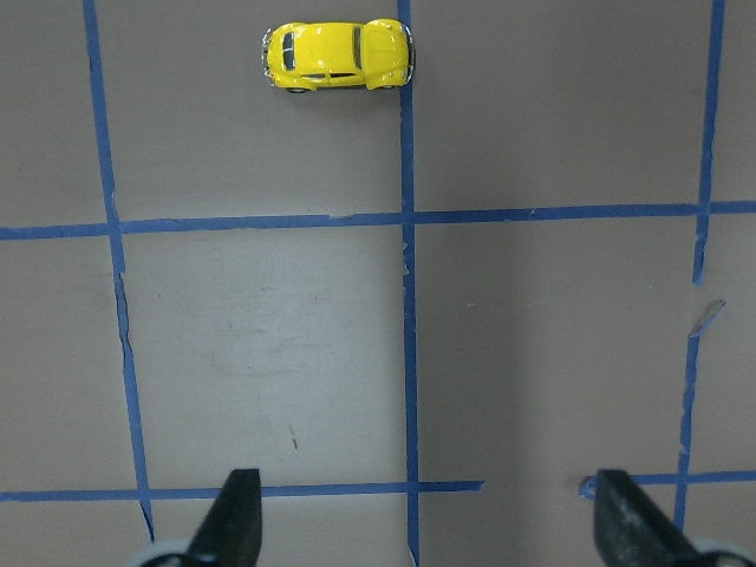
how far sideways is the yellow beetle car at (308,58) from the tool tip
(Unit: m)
Left by 0.064 m.
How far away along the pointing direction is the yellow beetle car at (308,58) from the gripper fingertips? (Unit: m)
0.250 m.
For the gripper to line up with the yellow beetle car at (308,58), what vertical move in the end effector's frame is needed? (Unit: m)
Up by 0.194 m.
